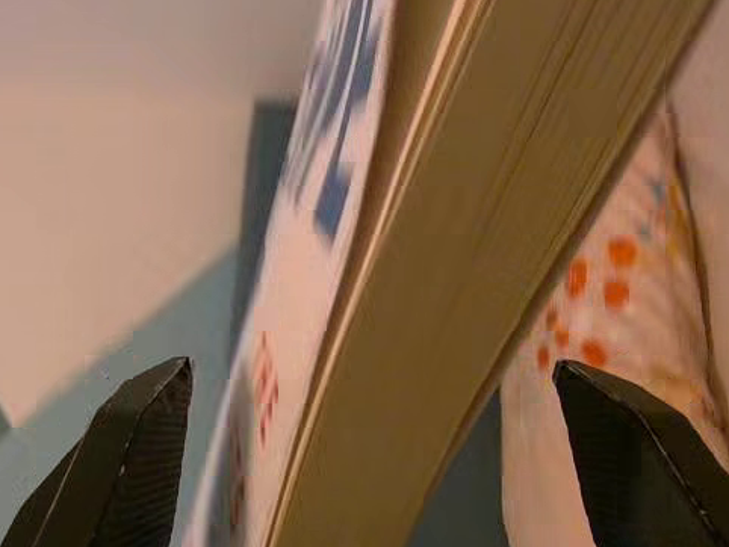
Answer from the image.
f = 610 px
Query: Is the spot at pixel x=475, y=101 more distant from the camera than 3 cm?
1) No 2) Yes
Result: 2) Yes
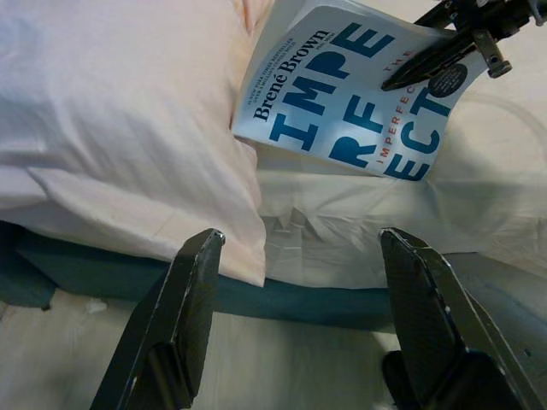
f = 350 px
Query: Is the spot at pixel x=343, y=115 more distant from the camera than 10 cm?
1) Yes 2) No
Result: 1) Yes
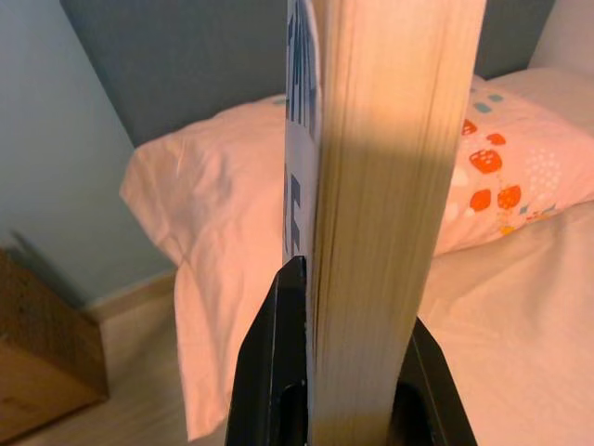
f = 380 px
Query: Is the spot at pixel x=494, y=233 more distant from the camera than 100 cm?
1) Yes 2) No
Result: 2) No
